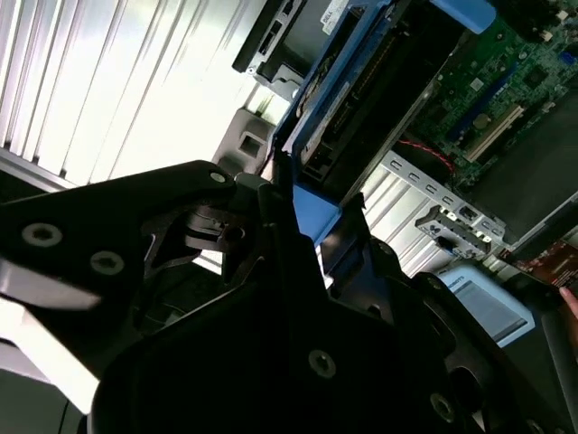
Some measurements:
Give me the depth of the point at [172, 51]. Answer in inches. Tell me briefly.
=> That's 17.1 inches.
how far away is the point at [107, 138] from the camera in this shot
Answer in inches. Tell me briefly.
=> I'd estimate 19.4 inches.
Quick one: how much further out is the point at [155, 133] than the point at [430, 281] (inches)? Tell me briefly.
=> Estimated 14.4 inches.
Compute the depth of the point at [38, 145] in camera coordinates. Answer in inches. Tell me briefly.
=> Close to 19.7 inches.
